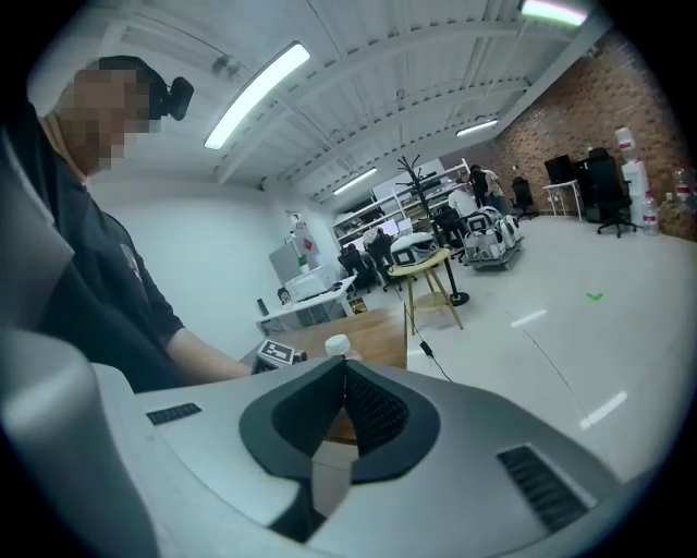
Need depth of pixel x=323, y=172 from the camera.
3.371 m
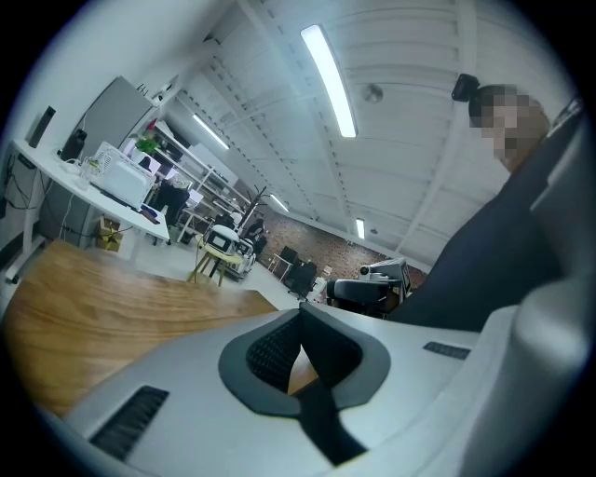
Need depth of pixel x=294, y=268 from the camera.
4.808 m
